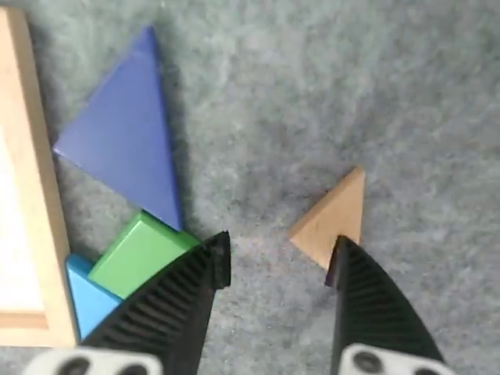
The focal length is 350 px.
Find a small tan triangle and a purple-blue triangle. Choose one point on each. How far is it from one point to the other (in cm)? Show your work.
Small tan triangle: pixel (336, 215), depth ≈ 12.1 cm
Purple-blue triangle: pixel (117, 140), depth ≈ 10.6 cm
Offset in the image plane ≈ 7.3 cm
Depth offset = 12.1 - 10.6 = 1.5 cm
Total distance = √(offset in the image plane² + depth offset²) = √(7.3² + 1.5²) = 7.5 cm
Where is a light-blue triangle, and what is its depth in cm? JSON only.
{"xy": [94, 302], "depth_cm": 13.1}
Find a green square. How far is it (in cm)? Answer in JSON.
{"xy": [146, 245], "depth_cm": 12.0}
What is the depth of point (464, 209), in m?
0.122
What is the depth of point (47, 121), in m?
0.114
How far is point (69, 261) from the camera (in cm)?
12.9
